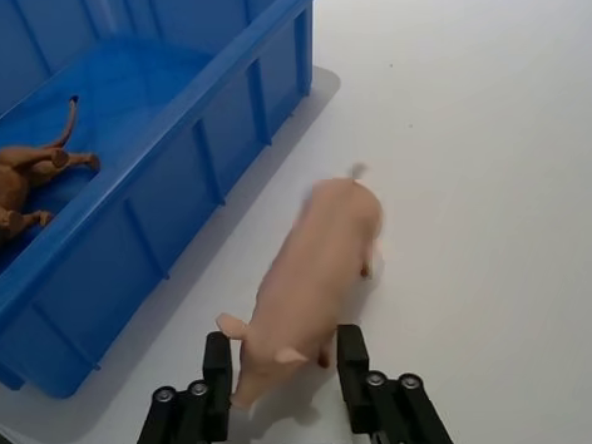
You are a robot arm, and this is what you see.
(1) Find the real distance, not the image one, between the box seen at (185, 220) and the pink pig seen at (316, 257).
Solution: Best guess: 7.5 cm.
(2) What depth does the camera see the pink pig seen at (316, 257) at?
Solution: Maybe 17.1 cm.
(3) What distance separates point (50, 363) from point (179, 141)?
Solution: Roughly 9.2 cm in a straight line.
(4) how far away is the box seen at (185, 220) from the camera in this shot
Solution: Somewhere near 21.9 cm.
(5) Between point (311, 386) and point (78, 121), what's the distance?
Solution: I get 20.9 cm.
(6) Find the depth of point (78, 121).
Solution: Close to 28.8 cm.
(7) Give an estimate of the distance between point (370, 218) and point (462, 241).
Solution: It comes to 6.4 cm.
